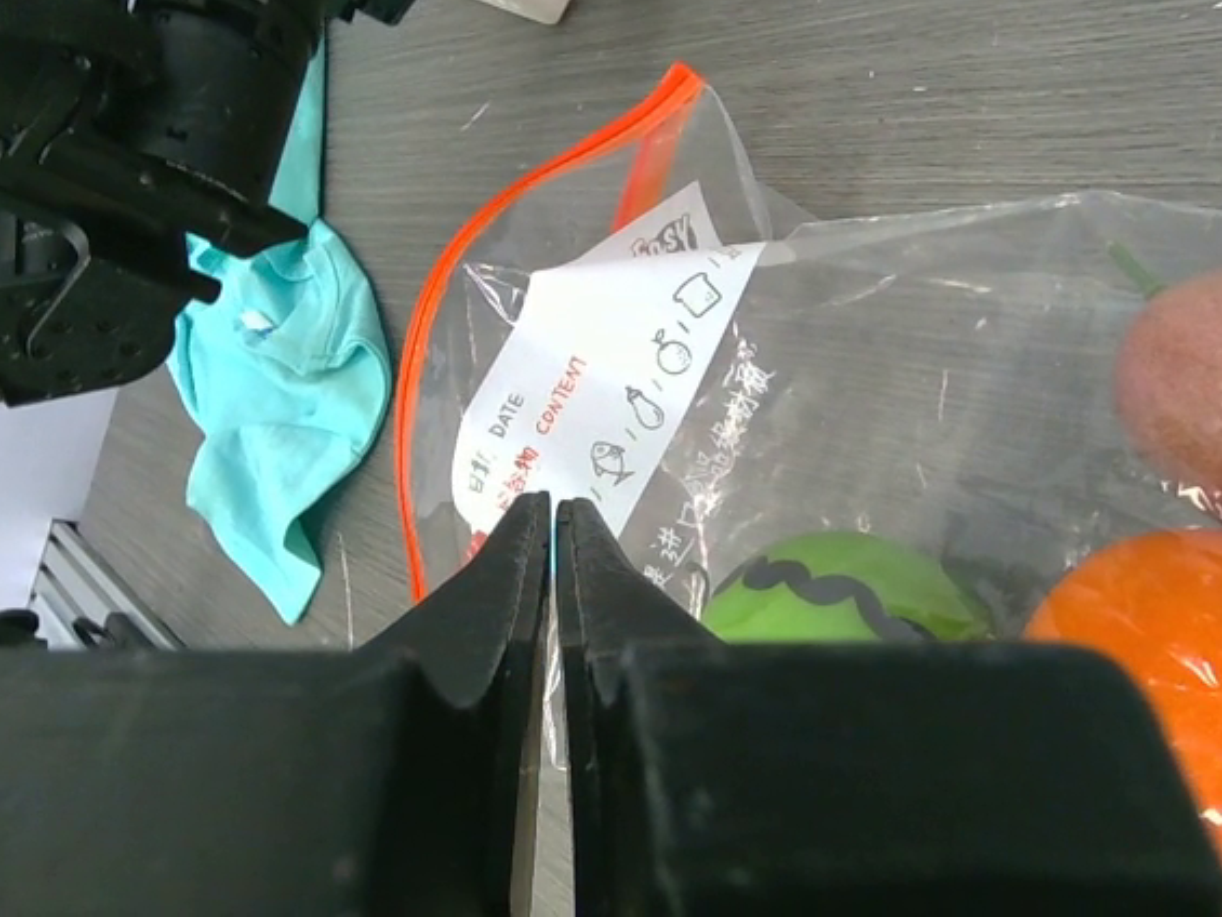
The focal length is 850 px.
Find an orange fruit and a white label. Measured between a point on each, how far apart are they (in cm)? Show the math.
Orange fruit: at (1169, 602), depth ≈ 16.9 cm
White label: at (578, 409), depth ≈ 22.4 cm
Offset in the image plane ≈ 12.4 cm
Depth offset = 22.4 - 16.9 = 5.5 cm
Total distance = √(offset in the image plane² + depth offset²) = √(12.4² + 5.5²) = 13.6 cm
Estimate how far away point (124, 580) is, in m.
0.680
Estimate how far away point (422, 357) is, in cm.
24.5
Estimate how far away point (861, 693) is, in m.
0.033
